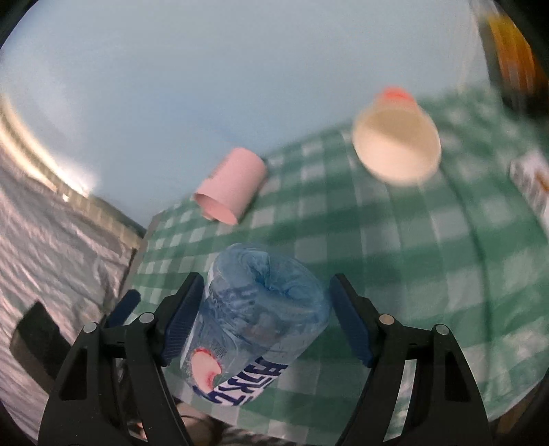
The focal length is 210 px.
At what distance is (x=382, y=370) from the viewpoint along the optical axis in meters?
0.049

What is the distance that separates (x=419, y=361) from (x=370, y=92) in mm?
342

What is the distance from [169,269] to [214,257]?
11.8cm

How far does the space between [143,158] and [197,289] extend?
17.34 inches

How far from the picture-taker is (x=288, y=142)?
1.166ft

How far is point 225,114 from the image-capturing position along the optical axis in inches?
12.76

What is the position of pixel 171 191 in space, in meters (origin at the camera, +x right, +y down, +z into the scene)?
(-0.246, -0.086, 0.497)

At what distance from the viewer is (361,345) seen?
7.1 cm

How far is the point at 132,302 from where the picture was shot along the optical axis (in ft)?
0.626

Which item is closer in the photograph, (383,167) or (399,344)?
(399,344)

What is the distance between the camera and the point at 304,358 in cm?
14.7

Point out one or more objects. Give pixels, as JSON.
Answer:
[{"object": "clear plastic cup", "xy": [261, 309]}]

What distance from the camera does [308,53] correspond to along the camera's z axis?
8.84 inches

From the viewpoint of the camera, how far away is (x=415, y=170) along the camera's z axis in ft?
0.586

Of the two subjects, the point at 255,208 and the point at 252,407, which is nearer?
the point at 252,407

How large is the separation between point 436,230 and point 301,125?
0.880 ft

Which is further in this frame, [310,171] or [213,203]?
[213,203]

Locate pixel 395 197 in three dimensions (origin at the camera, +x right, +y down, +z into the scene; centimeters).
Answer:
(12.8, -2.8, 18.5)
